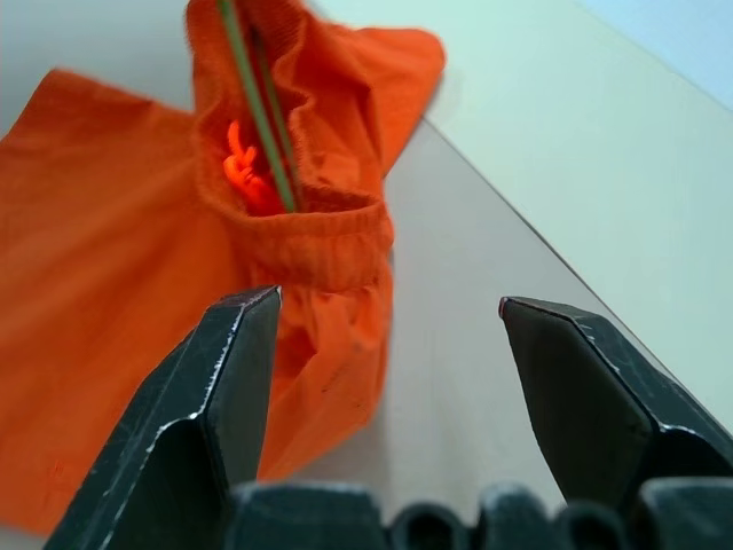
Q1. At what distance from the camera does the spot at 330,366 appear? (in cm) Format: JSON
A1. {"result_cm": 16.2}

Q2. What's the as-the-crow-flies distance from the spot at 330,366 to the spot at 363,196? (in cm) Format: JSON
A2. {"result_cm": 7.2}

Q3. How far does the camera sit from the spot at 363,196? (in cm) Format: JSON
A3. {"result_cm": 19.0}

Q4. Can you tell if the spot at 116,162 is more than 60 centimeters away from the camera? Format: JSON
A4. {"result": false}

